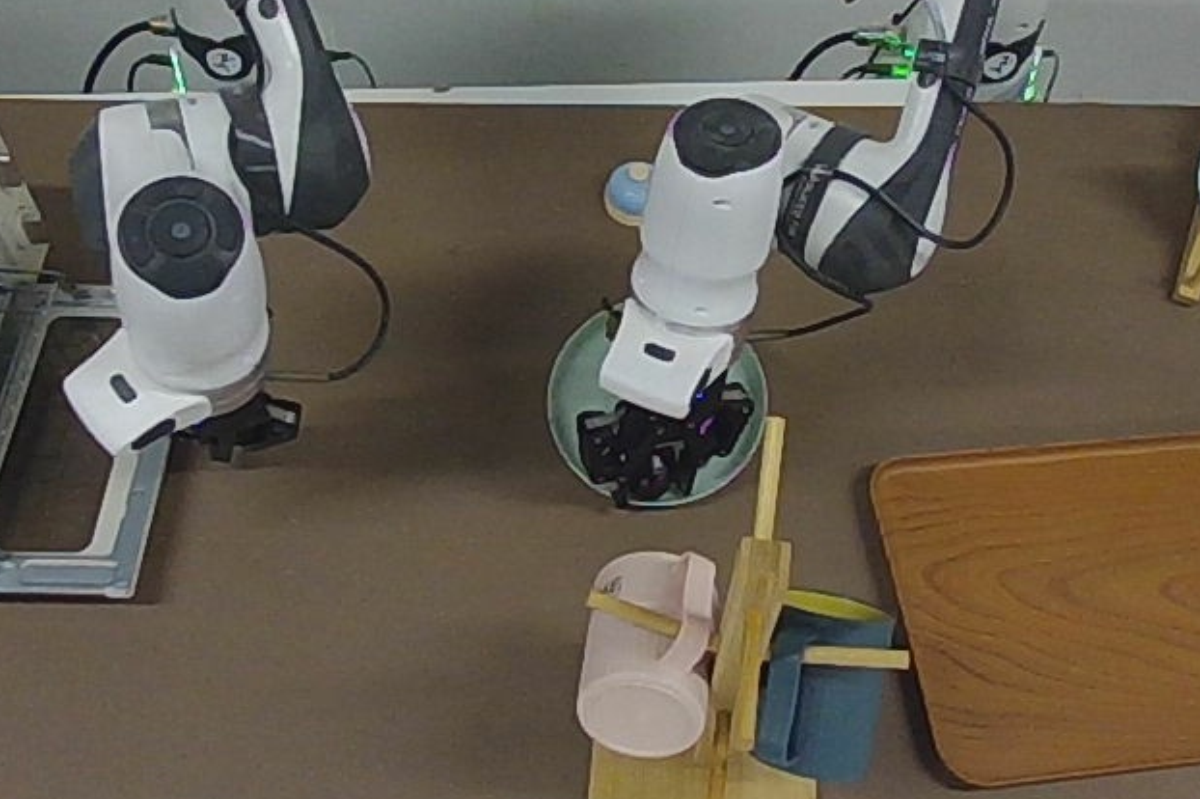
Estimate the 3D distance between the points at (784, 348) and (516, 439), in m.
0.257
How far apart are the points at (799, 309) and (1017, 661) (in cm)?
36.1
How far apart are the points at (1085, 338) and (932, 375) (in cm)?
14.8
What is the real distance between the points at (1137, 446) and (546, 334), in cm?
51.7
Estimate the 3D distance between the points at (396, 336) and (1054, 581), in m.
0.596
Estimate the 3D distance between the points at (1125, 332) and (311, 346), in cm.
73.8
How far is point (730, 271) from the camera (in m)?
0.757
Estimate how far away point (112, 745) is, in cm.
85.7
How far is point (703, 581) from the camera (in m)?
0.702
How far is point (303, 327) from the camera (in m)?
1.075
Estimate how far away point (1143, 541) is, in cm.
95.8
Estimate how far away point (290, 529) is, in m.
0.960
